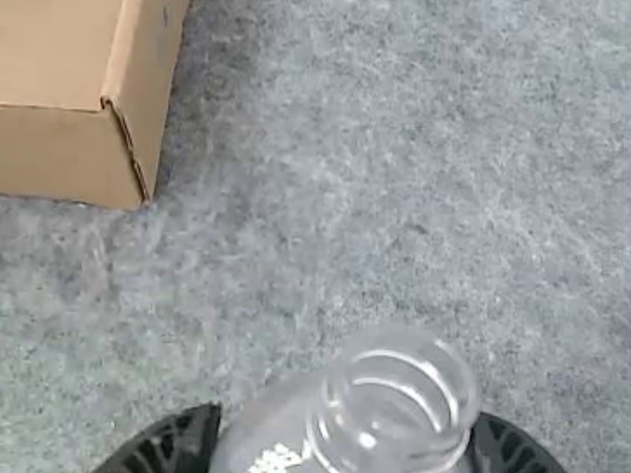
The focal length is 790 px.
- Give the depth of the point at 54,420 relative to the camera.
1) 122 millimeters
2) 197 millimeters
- 2
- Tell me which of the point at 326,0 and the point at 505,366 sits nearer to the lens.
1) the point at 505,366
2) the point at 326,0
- 1
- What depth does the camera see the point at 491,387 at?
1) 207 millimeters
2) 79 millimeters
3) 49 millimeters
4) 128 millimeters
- 1
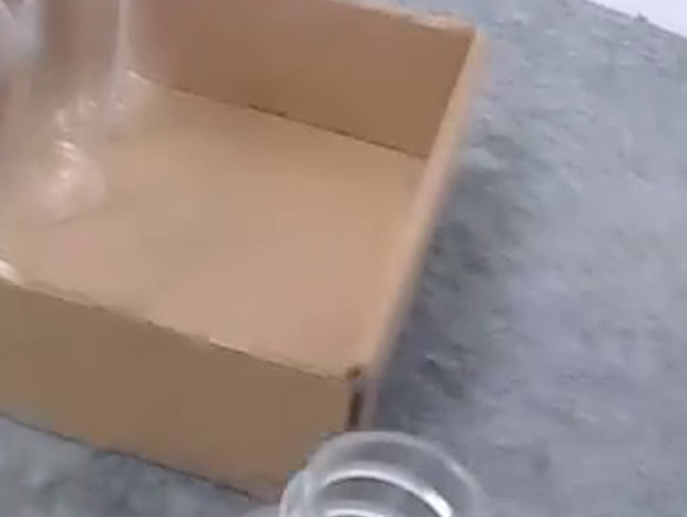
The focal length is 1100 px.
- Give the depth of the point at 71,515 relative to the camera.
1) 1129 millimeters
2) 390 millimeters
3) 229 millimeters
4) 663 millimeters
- 3
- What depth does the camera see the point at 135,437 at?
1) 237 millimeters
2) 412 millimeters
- 1
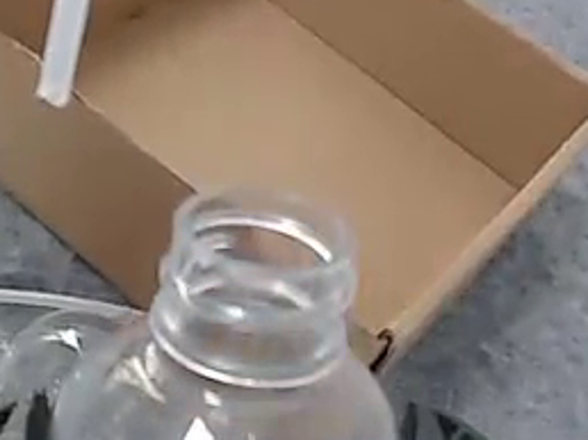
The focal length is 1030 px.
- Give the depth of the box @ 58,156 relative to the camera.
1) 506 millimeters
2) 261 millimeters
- 2
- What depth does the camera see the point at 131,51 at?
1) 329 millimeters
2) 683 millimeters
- 1
